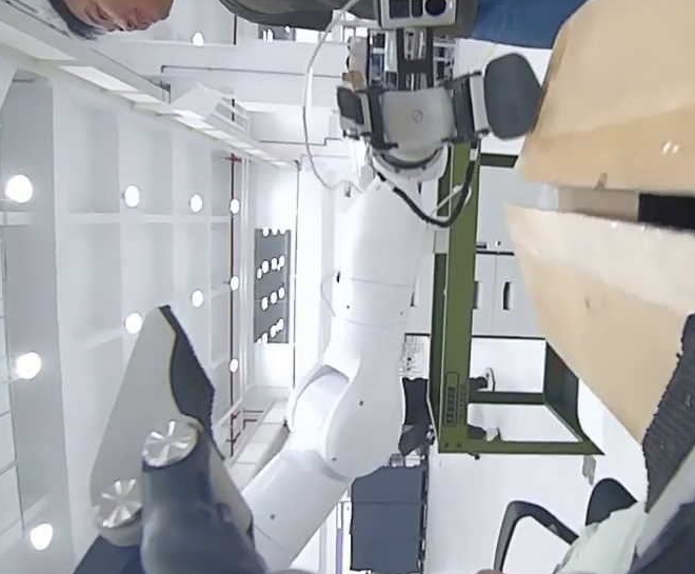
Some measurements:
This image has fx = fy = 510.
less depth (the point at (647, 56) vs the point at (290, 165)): the point at (647, 56)
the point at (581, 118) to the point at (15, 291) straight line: 18.6 feet
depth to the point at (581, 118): 0.9 feet
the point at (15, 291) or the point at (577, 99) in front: the point at (577, 99)
